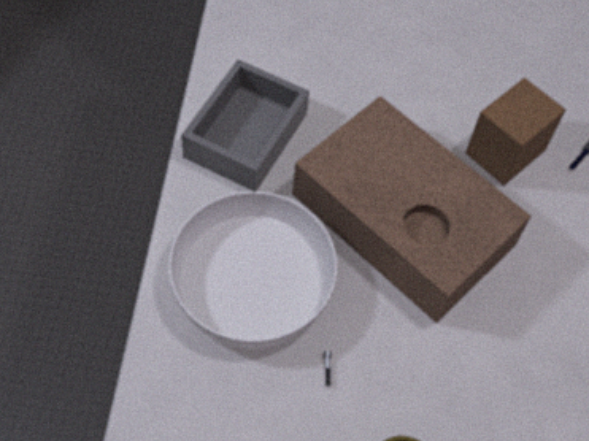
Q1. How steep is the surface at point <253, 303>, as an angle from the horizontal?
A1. 0°.

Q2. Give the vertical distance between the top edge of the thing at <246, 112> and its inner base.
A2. 32 millimetres.

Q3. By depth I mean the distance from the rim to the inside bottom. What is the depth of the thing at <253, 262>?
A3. 31 millimetres.

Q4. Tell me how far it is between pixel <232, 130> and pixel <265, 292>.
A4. 179 millimetres.

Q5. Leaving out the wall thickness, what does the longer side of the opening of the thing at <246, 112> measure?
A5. 94 millimetres.

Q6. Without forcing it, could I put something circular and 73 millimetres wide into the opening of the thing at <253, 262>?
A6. Yes.

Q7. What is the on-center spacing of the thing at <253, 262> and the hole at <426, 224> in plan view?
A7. 155 millimetres.

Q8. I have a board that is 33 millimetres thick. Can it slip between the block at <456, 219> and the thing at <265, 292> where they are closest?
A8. No.

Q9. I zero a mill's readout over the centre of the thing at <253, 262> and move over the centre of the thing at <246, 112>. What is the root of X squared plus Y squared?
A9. 162 millimetres.

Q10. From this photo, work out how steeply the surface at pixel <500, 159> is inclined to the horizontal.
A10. 90°.

